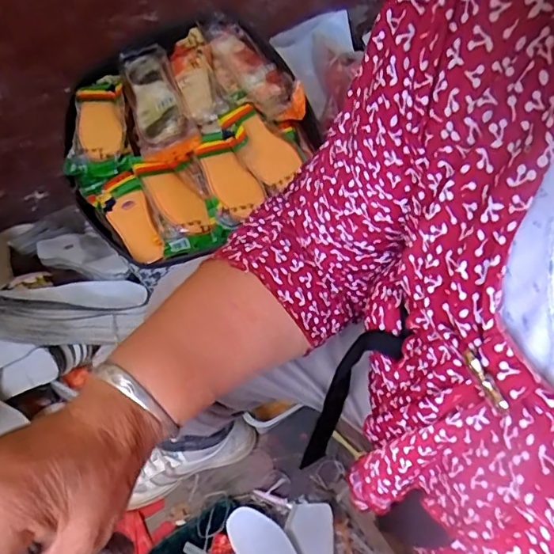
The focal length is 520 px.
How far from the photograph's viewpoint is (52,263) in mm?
890

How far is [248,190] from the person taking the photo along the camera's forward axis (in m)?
0.70

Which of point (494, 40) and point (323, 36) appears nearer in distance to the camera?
point (494, 40)

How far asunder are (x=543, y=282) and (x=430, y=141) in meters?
0.08

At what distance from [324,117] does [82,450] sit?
923 millimetres

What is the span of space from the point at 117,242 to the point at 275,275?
40.4cm

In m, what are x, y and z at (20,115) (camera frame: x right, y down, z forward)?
(-0.481, -0.302, 0.965)

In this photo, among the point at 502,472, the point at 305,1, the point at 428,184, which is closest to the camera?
the point at 502,472

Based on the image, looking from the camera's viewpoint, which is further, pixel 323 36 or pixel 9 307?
pixel 323 36

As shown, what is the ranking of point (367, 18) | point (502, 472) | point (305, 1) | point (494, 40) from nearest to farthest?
1. point (494, 40)
2. point (502, 472)
3. point (305, 1)
4. point (367, 18)

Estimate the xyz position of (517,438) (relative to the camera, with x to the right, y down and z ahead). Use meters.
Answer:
(0.098, 0.066, 0.210)

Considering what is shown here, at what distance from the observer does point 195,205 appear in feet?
2.35

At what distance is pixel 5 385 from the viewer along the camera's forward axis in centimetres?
74.3

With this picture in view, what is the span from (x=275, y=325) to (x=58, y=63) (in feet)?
2.66

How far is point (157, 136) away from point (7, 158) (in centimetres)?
40.6

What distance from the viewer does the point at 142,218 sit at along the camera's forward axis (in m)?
0.71

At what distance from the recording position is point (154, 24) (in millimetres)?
998

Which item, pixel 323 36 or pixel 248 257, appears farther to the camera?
pixel 323 36

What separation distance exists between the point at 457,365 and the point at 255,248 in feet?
0.52

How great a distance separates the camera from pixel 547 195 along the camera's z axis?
20.0 centimetres

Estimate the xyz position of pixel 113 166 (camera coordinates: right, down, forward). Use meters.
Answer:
(-0.238, -0.161, 0.751)

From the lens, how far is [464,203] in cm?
23.0

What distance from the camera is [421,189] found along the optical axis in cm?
26.2
